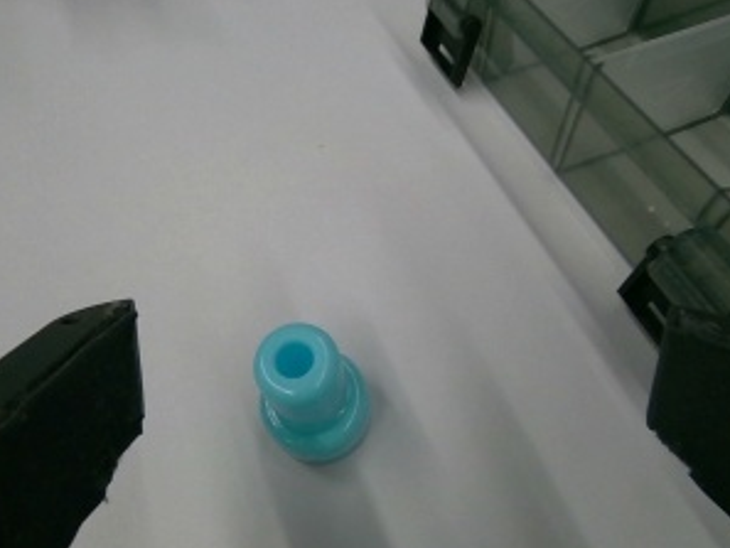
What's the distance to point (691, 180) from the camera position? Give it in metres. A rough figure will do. 0.12 m
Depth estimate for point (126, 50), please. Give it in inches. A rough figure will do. 9 in
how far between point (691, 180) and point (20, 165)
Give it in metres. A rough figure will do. 0.22 m
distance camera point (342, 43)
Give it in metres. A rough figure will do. 0.22 m
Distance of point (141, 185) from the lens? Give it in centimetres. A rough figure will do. 19 cm
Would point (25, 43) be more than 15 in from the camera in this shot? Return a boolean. False
